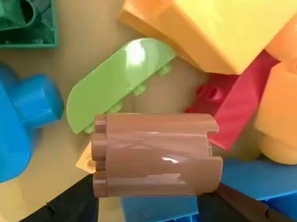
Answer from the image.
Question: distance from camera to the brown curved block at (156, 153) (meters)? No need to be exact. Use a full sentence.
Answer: The brown curved block at (156, 153) appears at a camera distance of 0.08 m.

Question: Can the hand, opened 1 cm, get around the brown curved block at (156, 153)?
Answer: no

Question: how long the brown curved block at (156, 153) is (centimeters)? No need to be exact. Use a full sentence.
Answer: The overall length of the brown curved block at (156, 153) works out to 4 cm.

